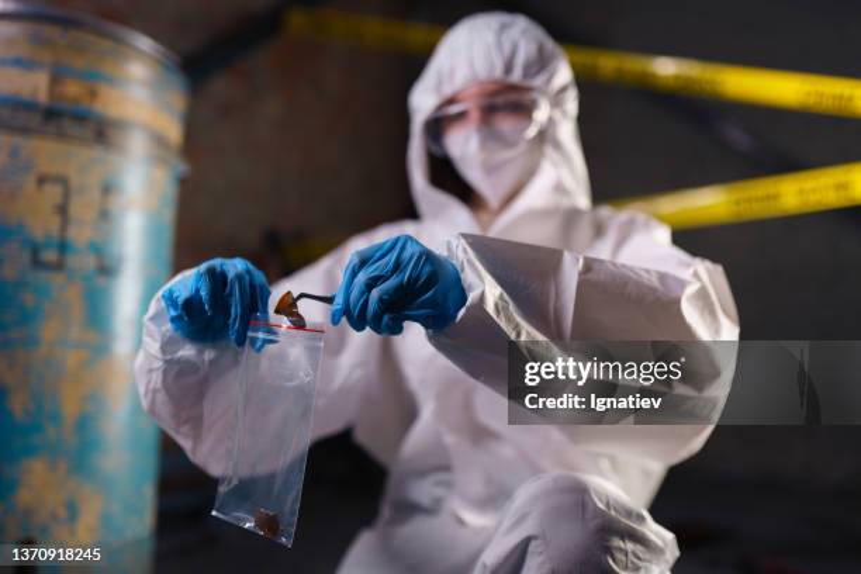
Jaw opening for the blue nitrile glove seen at (x=398, y=287)? Tell me briefly.
Roughly 4.2 inches.

Jaw opening for the white face mask? Tell me briefly.
Roughly 4.2 inches.

What's the span of the safety glasses along its longest direction? Tell me briefly.
That's around 5.8 inches.

